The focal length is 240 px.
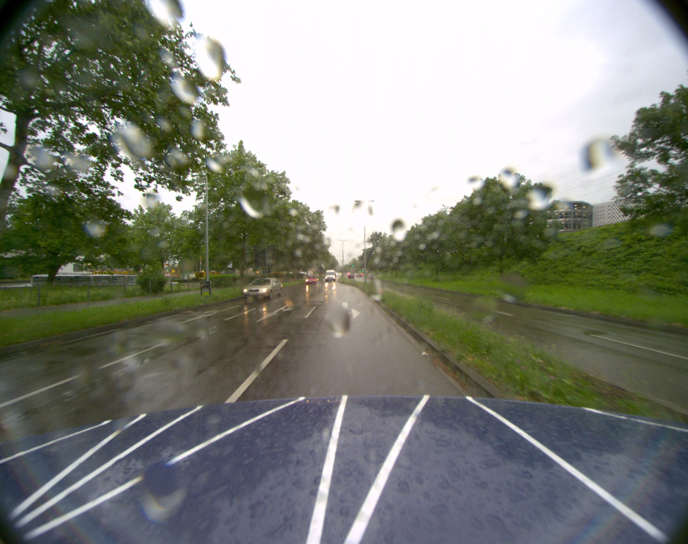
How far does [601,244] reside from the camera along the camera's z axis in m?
21.0

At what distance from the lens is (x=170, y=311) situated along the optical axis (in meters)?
10.6

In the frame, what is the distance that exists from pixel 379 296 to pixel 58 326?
1242cm

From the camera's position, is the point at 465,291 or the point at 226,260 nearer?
the point at 465,291

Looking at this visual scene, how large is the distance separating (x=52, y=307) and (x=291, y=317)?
50.2 ft

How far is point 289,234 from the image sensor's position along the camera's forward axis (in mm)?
24121

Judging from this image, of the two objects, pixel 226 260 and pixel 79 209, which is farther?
pixel 226 260

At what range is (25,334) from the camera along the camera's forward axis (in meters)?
6.90

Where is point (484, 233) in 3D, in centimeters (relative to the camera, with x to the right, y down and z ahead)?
(1139, -337, 1983)

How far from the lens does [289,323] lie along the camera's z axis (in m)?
8.38

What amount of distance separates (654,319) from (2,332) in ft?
63.6

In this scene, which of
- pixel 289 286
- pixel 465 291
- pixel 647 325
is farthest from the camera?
pixel 289 286

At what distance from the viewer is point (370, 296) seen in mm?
16010

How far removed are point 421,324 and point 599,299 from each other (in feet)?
42.7

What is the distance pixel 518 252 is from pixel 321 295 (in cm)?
1593

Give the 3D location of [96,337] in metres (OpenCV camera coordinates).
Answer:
(-7.45, 1.87, 7.22)

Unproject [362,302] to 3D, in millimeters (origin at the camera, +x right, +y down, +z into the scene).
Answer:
(989, 1572, 13583)

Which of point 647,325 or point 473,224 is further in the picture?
point 473,224

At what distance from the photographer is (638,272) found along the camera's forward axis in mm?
15703

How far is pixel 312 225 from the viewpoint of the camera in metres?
43.3

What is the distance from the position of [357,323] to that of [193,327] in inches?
221

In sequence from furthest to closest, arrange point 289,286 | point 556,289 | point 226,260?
point 226,260, point 289,286, point 556,289

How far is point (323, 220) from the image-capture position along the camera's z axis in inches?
1882
